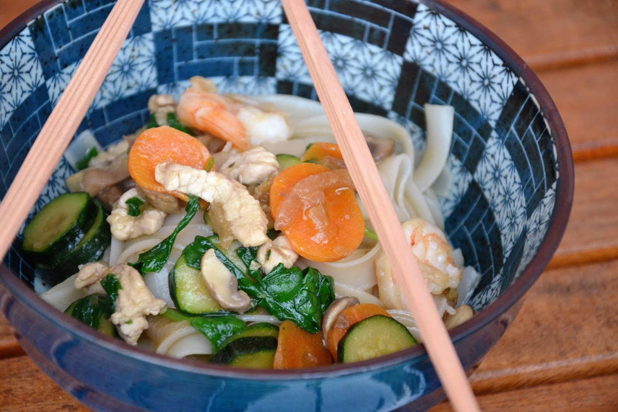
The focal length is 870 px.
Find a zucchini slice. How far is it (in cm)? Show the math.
Location: (374, 339)
Edges: (337, 349), (408, 330)
Size in the image = sqrt((408 - 337)^2 + (349 - 330)^2) = 73 px
Physical size ≈ 2.2 cm
Depth = focal length * physical size / size in the image = 870 * 2.2 / 73 = 26.2 cm
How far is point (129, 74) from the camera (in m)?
0.33
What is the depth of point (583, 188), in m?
0.36
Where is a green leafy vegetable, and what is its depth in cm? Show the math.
Location: (274, 286)
Edges: (188, 245), (325, 309)
Size in the image = sqrt((325 - 188)^2 + (309 - 245)^2) = 151 px
Physical size ≈ 4.8 cm
Depth = focal length * physical size / size in the image = 870 * 4.8 / 151 = 27.7 cm
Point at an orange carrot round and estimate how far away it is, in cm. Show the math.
Location: (323, 217)
Edges: (321, 260), (323, 172)
Size in the image = sqrt((323 - 321)^2 + (260 - 172)^2) = 88 px
Physical size ≈ 2.9 cm
Depth = focal length * physical size / size in the image = 870 * 2.9 / 88 = 28.7 cm
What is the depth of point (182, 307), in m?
0.27
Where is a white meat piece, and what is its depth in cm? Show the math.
Location: (222, 194)
Edges: (162, 163), (265, 230)
Size in the image = sqrt((265 - 162)^2 + (230 - 163)^2) = 123 px
Physical size ≈ 4.1 cm
Depth = focal length * physical size / size in the image = 870 * 4.1 / 123 = 29.0 cm
